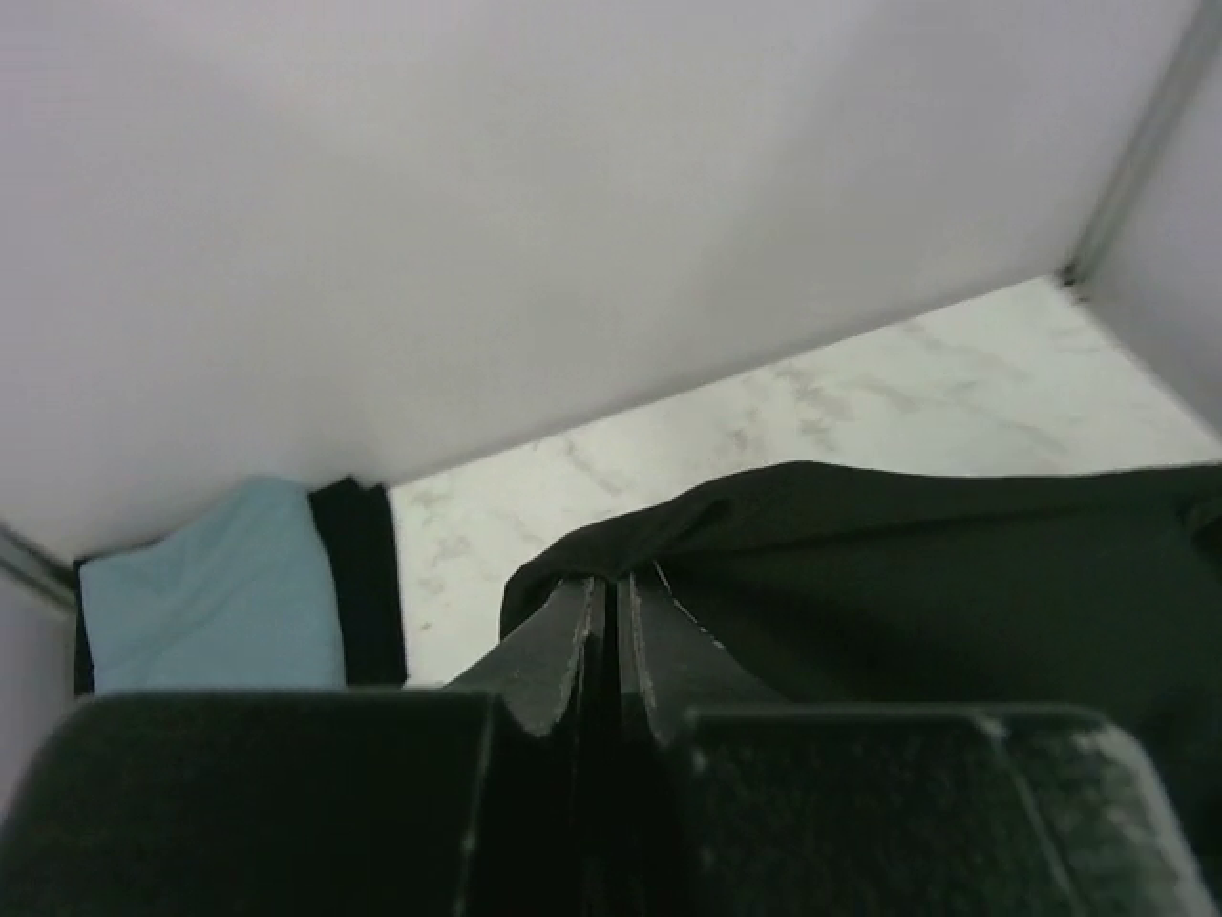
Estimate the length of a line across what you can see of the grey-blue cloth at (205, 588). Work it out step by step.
Physical size ≈ 22.7 cm
Edges: (83, 596), (331, 580)
Size in pixels = sqrt((331 - 83)^2 + (596 - 580)^2) = 249 px
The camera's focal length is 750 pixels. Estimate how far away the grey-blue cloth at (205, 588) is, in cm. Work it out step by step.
Depth = focal length * physical size / size in pixels = 750 * 22.7 / 249 = 68.4 cm
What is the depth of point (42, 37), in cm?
42.4
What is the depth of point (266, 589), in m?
0.671
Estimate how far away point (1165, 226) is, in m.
0.809
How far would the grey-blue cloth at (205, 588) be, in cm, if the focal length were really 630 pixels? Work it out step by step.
Depth = focal length * physical size / size in pixels = 630 * 22.7 / 249 = 57.4 cm
